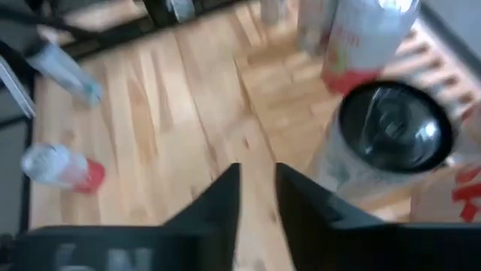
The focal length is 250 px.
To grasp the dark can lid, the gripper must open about 5.5 cm.
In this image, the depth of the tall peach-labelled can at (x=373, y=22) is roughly 19.8 cm.
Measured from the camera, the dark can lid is 11.9 cm away.
